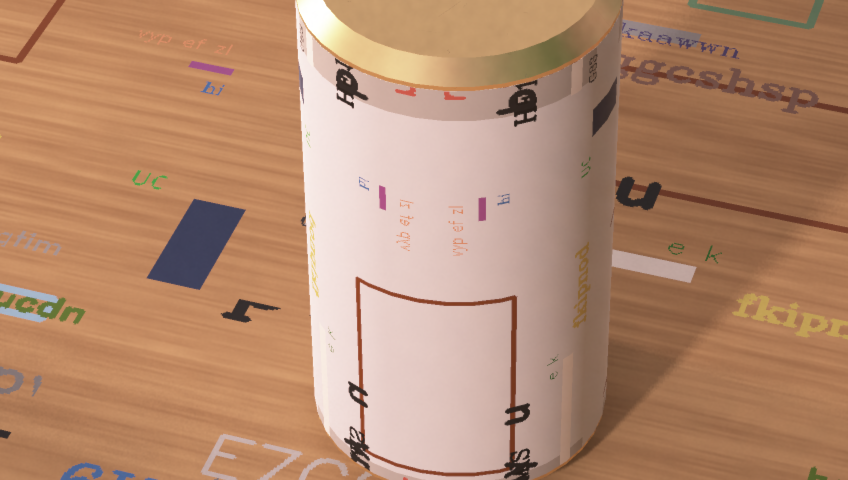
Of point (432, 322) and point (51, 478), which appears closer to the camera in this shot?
point (432, 322)

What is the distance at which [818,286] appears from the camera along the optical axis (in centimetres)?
69.0

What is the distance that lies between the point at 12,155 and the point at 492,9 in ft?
0.653

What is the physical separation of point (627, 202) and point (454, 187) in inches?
5.71

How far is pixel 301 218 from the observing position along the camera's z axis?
0.710 meters

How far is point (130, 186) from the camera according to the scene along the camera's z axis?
720mm

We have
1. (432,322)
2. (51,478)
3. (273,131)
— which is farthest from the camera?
(273,131)

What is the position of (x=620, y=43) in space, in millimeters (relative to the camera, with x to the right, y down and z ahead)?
(40, -40, 587)

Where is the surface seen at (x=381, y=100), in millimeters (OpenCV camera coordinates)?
(-8, -27, 566)

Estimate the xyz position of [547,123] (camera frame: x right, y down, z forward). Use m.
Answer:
(0.024, -0.023, 0.571)

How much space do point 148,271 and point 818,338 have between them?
0.160 meters

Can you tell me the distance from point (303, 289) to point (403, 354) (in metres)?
0.086

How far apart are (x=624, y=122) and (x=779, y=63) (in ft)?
0.157

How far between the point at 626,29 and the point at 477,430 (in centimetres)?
17.9

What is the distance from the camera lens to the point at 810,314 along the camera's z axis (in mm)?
683

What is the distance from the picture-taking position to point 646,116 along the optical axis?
0.739 meters

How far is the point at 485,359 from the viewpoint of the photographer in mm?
607

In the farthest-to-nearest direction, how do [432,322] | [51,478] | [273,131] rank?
[273,131] → [51,478] → [432,322]

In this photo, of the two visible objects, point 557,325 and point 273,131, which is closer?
point 557,325

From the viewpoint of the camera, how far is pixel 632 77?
751 mm

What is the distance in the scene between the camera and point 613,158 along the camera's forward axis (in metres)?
0.602

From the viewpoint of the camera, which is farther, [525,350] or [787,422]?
[787,422]

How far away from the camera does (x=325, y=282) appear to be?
615 millimetres
